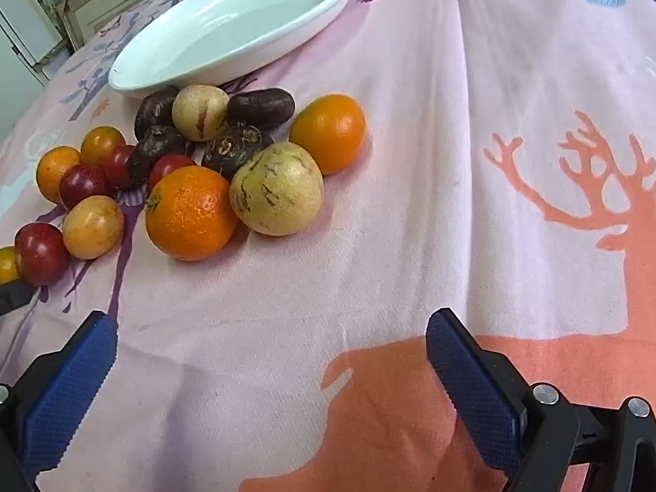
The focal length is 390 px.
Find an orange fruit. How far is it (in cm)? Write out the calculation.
Position in the image: (192, 220)
Edge pixels: (178, 169), (200, 259)
Size in the image = √((200 - 178)² + (259 - 169)²) = 93 px
Physical size ≈ 4.3 cm
Distance = focal length · physical size / size in the image = 390 · 4.3 / 93 = 18.0 cm
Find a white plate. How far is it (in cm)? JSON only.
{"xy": [237, 24], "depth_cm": 36.1}
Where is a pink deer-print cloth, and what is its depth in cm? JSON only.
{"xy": [561, 175], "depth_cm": 13.1}
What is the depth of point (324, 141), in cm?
17.2
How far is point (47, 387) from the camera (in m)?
0.068
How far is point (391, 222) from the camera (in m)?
0.155
